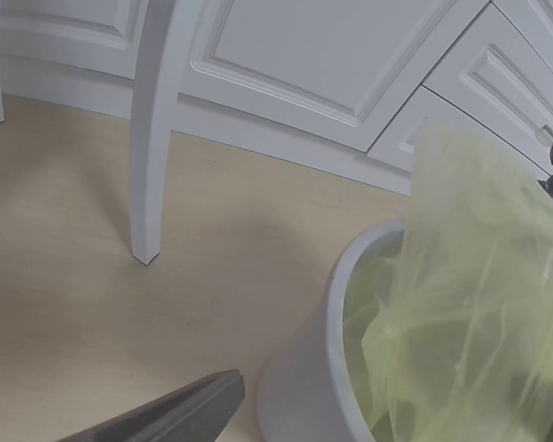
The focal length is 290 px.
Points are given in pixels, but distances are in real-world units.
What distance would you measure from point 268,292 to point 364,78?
36.8cm

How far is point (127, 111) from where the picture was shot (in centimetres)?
50.2

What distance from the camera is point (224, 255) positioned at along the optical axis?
1.400ft

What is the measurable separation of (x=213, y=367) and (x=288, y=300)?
0.454ft

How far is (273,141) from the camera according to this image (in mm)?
563

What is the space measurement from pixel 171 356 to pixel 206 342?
0.143 feet

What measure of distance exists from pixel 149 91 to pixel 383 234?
196mm

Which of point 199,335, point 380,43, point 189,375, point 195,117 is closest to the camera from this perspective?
point 189,375

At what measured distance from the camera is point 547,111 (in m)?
0.440

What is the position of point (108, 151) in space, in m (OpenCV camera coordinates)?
(-0.272, -0.109, 0.463)

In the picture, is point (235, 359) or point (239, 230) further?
point (239, 230)

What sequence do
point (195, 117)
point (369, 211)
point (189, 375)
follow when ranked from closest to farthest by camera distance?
point (189, 375)
point (195, 117)
point (369, 211)

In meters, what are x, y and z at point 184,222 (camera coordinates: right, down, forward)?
(-0.133, 0.001, 0.438)

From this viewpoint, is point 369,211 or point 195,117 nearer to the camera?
point 195,117

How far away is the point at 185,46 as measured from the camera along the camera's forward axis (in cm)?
19.3

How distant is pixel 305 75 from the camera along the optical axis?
44.6 centimetres

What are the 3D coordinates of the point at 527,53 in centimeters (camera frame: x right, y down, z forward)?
(41.7, -31.7, 35.3)

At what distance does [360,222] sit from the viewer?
22.51 inches

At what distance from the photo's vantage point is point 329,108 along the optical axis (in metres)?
0.498

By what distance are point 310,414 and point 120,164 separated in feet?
1.462

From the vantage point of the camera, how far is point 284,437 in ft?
0.707

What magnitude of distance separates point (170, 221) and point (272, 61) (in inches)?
10.86

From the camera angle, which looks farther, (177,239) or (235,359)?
(177,239)
